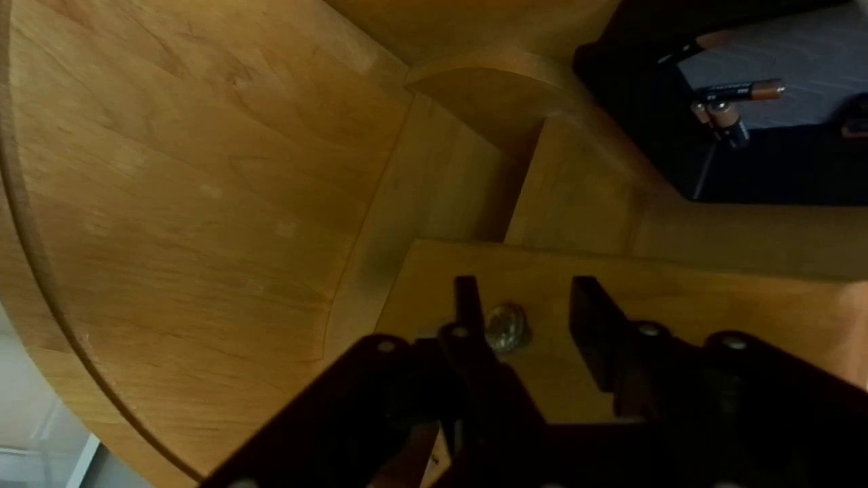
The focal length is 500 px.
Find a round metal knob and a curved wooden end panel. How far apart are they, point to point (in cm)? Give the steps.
Round metal knob: at (506, 328), depth ≈ 19.2 cm
Curved wooden end panel: at (203, 204), depth ≈ 32.7 cm
Difference across the image ≈ 19.0 cm
Depth difference = 32.7 - 19.2 = 13.5 cm
Straight-line distance = sqrt(difference across the image^2 + depth difference^2) = sqrt(19.0^2 + 13.5^2) = 23.3 cm
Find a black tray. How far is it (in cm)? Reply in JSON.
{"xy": [766, 165], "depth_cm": 31.6}
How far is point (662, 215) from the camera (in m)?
0.422
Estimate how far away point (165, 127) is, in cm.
31.1
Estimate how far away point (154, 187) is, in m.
0.309
